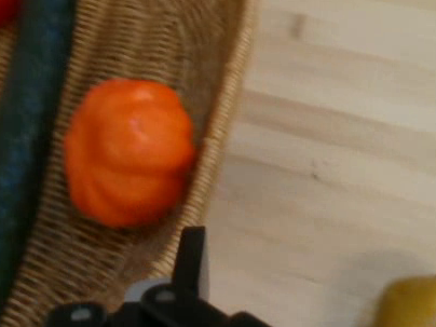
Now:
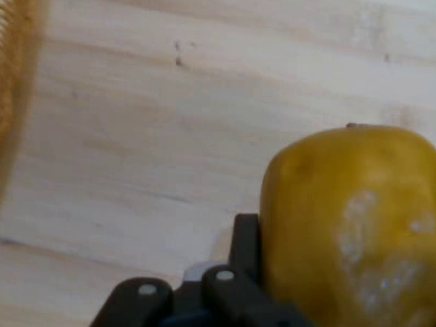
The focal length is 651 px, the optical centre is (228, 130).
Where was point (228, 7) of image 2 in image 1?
[353, 137]
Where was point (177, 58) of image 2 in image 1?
[314, 173]
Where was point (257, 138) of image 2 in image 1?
[375, 239]
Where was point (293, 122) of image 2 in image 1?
[403, 229]
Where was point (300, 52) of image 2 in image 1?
[409, 175]
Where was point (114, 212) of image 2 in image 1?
[266, 286]
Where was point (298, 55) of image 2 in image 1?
[407, 178]
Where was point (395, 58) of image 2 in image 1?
out of view
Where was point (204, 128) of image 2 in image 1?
[334, 228]
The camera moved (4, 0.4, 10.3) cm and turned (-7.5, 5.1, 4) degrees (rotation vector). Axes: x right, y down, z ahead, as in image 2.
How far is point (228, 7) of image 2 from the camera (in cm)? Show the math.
Match in image 1: (353, 137)
Lens distortion: small
With the camera's turn undone = (353, 137) rotated by (7.5, -5.1, -4) degrees = (292, 45)
Shift in x = 292 - 228 = 64 px
Pixels from centre = 292 - 228 = 64 px
Depth = (focal length * move right - pixels from centre * move ahead) / shift = (651 * 4 - 64 * 10.3) / 64 = (2604 - 659.2) / 64 = 1944.8 / 64 = 30.4 cm
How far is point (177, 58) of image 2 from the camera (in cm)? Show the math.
Match in image 1: (314, 173)
Lens distortion: small
With the camera's turn undone = (314, 173) rotated by (7.5, -5.1, -4) degrees = (255, 84)
Shift in x = 255 - 177 = 78 px
Pixels from centre = 255 - 228 = 27 px
Depth = (focal length * move right - pixels from centre * move ahead) / shift = (651 * 4 - 27 * 10.3) / 78 = (2604 - 278.1) / 78 = 2325.9 / 78 = 29.8 cm
